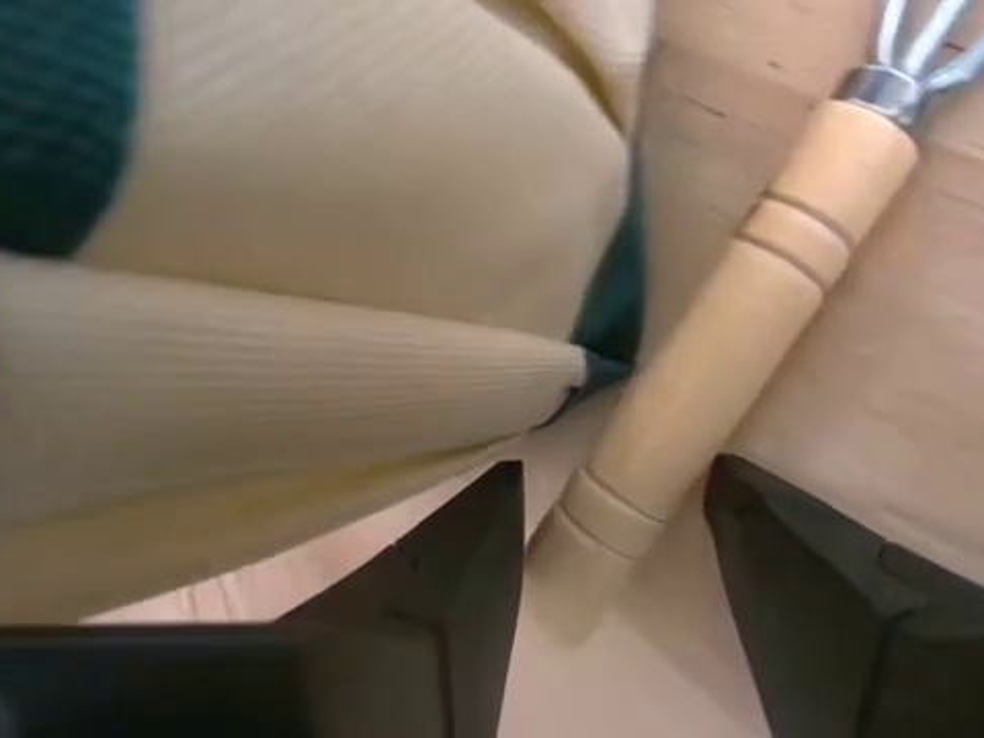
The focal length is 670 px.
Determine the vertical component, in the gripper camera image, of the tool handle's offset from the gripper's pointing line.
up: 1.9 centimeters
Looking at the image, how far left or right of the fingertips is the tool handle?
right: 0.8 centimeters
